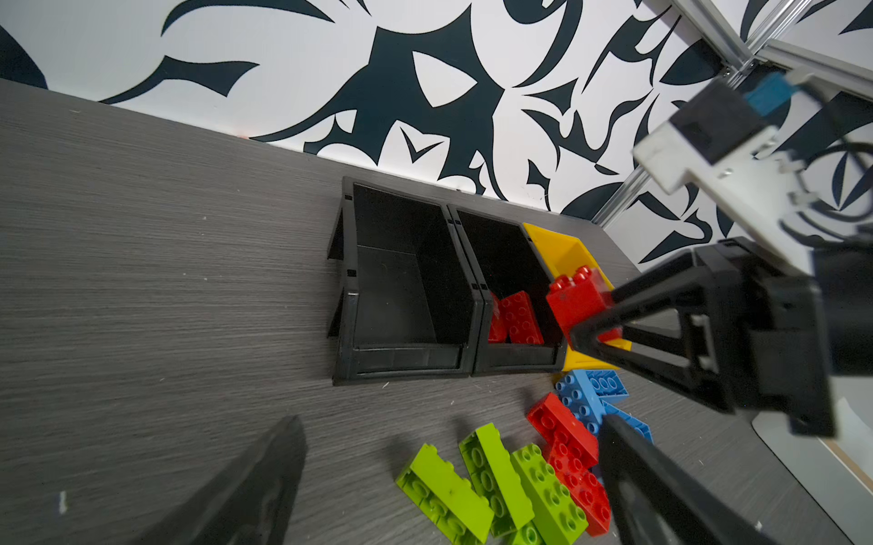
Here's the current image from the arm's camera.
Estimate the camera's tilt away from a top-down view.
52°
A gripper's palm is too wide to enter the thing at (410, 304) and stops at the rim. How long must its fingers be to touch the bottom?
7.9 cm
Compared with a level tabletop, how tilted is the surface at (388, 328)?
3°
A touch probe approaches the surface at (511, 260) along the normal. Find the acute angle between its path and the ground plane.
0°
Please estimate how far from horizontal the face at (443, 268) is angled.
90°
